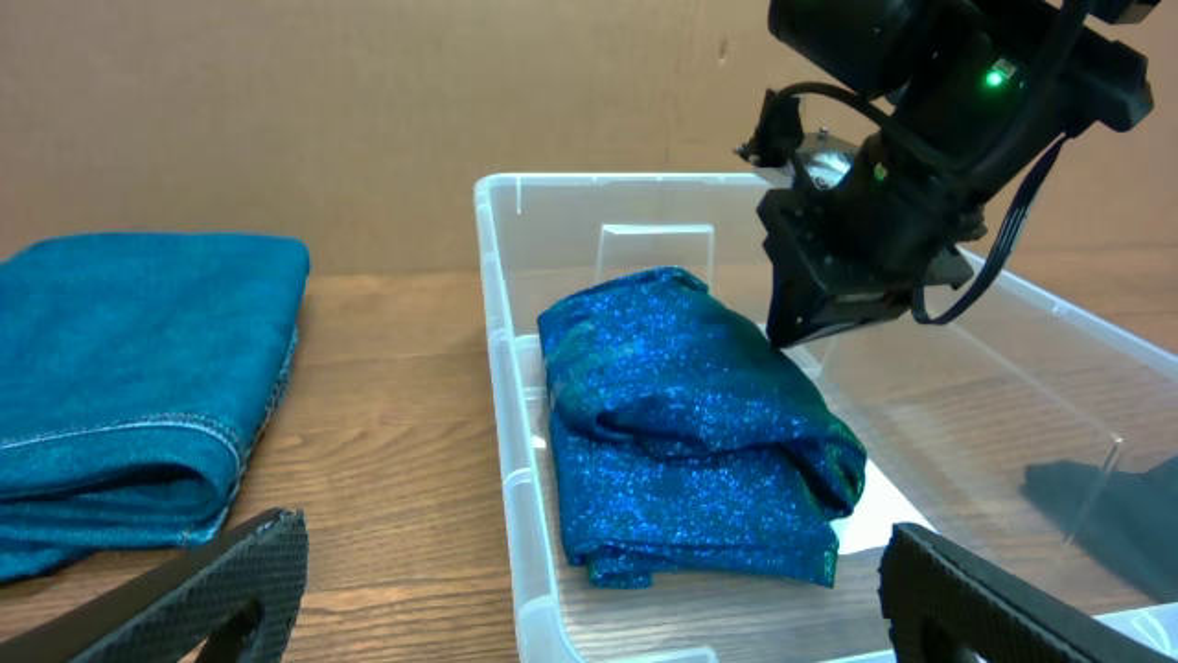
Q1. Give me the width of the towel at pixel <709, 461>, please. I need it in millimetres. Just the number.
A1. 144

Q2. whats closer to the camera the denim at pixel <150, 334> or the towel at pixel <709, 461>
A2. towel

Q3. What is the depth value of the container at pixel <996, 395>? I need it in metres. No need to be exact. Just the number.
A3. 0.33

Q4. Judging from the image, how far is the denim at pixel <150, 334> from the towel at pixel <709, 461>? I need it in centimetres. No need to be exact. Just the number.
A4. 35

